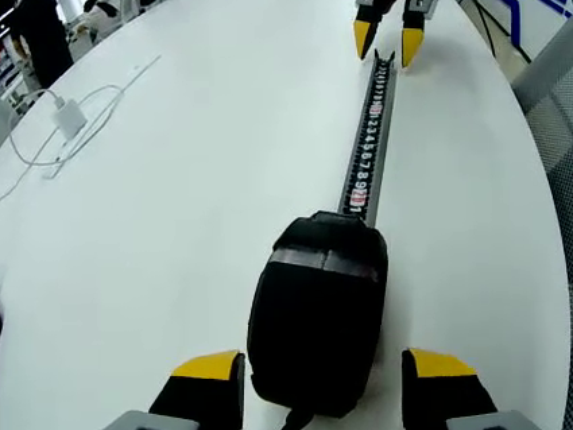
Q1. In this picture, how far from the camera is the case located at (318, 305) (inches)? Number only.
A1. 3.1

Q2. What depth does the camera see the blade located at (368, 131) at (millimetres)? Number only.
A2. 226

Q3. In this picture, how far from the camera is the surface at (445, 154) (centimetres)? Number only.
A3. 21.1

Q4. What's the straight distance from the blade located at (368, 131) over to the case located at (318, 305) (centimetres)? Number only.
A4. 18.5

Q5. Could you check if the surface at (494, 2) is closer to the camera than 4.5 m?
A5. Yes

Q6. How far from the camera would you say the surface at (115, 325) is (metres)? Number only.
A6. 0.177

